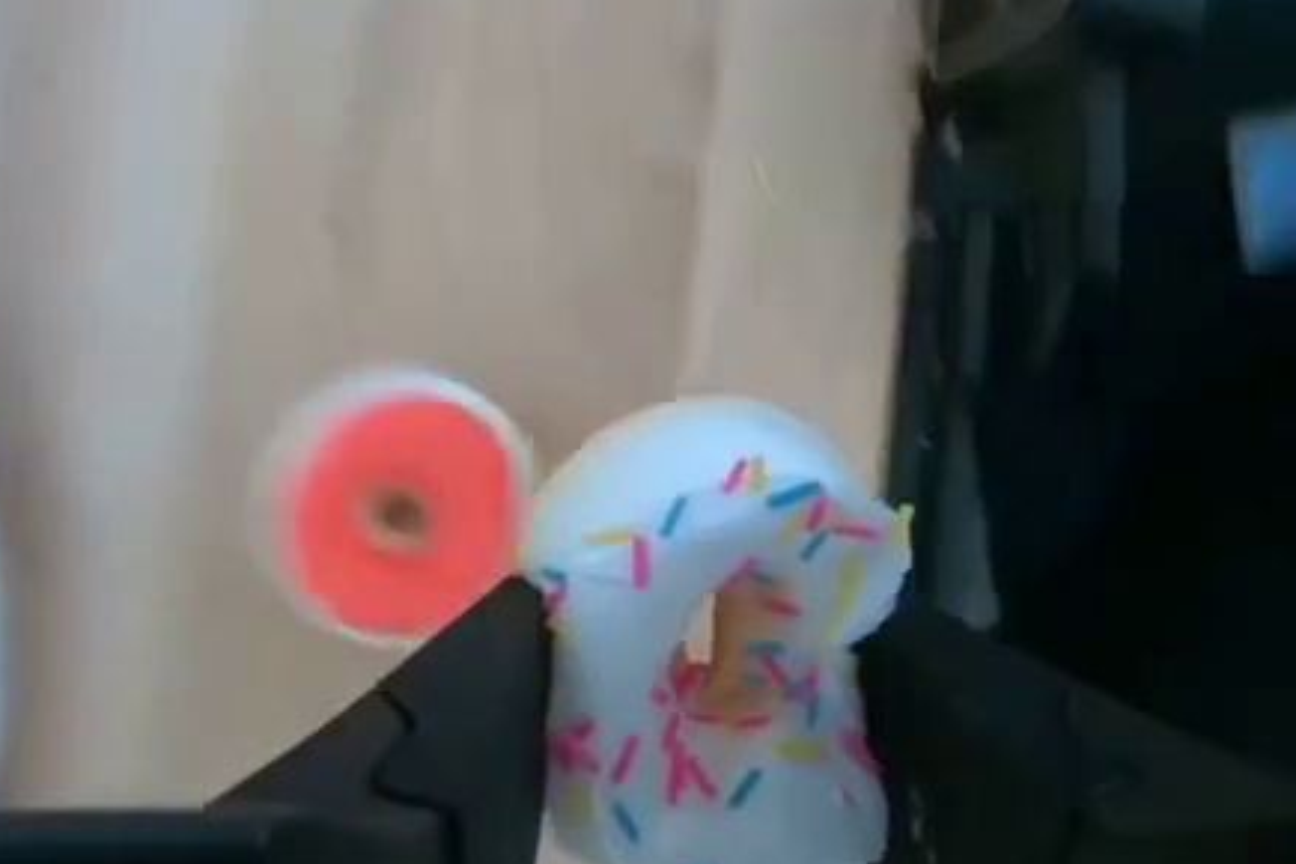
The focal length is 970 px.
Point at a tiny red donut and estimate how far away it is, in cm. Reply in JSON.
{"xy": [406, 507], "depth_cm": 18.6}
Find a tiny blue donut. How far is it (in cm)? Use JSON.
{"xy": [716, 799], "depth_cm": 8.8}
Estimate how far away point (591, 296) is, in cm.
21.3
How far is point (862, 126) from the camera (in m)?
0.226
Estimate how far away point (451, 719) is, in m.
0.069
